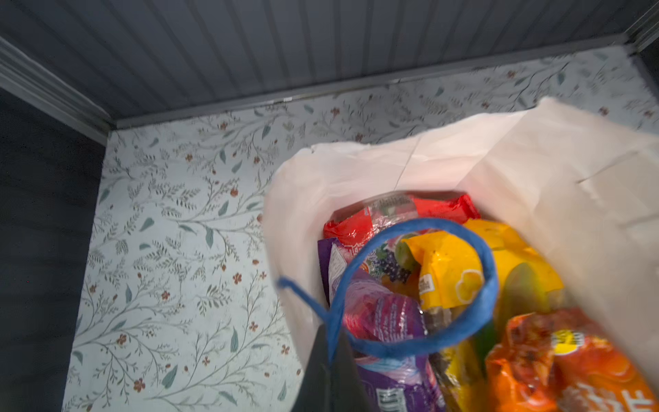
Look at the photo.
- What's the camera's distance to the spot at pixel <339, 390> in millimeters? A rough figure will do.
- 63 millimetres
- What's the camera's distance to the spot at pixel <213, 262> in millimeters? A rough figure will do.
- 412 millimetres
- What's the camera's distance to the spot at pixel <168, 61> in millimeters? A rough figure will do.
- 433 millimetres
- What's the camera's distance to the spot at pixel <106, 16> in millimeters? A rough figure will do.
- 355 millimetres
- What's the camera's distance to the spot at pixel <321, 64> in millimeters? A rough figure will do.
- 482 millimetres
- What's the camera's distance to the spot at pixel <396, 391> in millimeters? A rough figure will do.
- 145 millimetres
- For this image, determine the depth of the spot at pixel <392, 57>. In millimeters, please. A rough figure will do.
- 491 millimetres
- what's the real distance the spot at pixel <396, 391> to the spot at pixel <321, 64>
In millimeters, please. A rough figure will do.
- 517 millimetres
